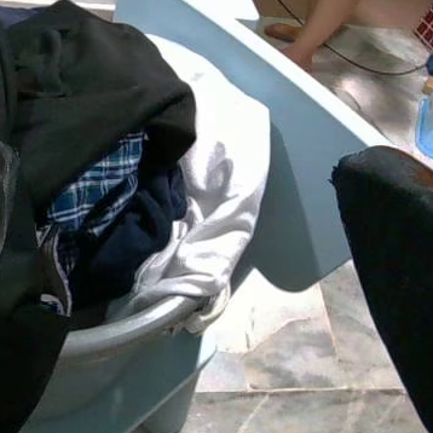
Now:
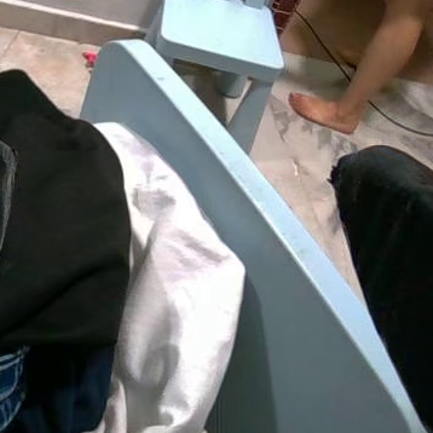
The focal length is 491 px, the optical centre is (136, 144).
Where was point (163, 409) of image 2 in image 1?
[230, 193]
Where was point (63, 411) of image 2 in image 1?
[163, 193]
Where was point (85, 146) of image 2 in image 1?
[133, 37]
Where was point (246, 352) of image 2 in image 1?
[277, 179]
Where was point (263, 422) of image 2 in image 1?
[298, 230]
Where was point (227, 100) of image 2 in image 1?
hidden
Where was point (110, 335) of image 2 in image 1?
[188, 137]
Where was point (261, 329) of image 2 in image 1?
[287, 156]
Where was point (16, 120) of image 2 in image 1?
[81, 21]
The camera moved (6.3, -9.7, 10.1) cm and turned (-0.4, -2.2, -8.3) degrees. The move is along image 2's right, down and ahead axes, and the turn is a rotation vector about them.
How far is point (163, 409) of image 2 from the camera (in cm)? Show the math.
Same point in image 1: (230, 193)
Lens distortion: small
With the camera's turn undone = (230, 193) rotated by (0.4, 2.2, 8.3) degrees = (242, 204)
Shift in y = 204 - 409 = -205 px
Pixels from centre = 204 - 144 = 60 px
Depth = (focal length × move down - pixels from centre × move ahead) / shift = (491 × (-9.7) - 60 × 10.1) / (-205) = (-4762.7 - 606) / (-205) = -5368.7 / (-205) = 26.2 cm
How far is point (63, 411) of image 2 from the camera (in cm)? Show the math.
Same point in image 1: (163, 193)
Lens distortion: small
With the camera's turn undone = (163, 193) rotated by (0.4, 2.2, 8.3) degrees = (175, 194)
Shift in y = 194 - 411 = -217 px
Pixels from centre = 194 - 144 = 50 px
Depth = (focal length × move down - pixels from centre × move ahead) / shift = (491 × (-9.7) - 50 × 10.1) / (-217) = (-4762.7 - 505) / (-217) = -5267.7 / (-217) = 24.3 cm
